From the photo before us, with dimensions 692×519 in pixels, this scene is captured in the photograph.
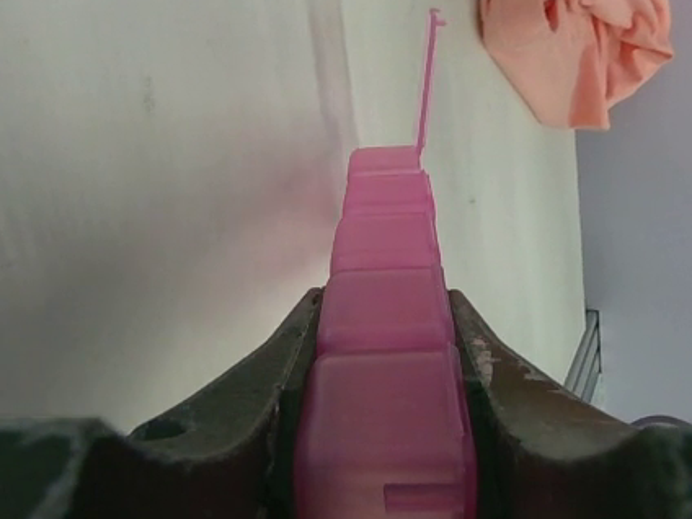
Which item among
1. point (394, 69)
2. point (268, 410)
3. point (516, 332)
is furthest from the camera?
point (516, 332)

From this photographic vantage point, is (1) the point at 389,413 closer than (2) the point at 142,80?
Yes

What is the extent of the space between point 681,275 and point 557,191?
22.6cm

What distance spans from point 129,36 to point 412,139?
145mm

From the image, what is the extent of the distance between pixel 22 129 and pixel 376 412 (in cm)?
7.9

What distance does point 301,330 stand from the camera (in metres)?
0.12

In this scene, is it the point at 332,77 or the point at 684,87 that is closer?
the point at 332,77

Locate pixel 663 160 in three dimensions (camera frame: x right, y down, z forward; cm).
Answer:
(32.1, -9.9, 61.5)

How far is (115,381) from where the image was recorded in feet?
0.44

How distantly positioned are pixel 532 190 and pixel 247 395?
15.41 inches

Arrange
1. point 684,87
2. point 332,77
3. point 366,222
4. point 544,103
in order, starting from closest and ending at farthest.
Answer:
1. point 366,222
2. point 332,77
3. point 544,103
4. point 684,87

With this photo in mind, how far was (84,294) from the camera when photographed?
0.414ft

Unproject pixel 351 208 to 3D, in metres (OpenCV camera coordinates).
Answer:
(0.002, -0.012, 0.148)

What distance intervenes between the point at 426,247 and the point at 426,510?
6.1 centimetres

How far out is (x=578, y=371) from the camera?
0.60m

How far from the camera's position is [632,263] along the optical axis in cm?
66.5

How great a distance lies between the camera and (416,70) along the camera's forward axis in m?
0.26

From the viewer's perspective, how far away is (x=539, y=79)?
0.41 meters

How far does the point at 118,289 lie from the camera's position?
0.13m

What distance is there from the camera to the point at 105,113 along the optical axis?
5.07 inches

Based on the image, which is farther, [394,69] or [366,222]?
[394,69]

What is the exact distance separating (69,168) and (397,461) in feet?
0.27

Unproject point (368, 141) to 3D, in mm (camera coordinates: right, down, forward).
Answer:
(8, -42, 225)
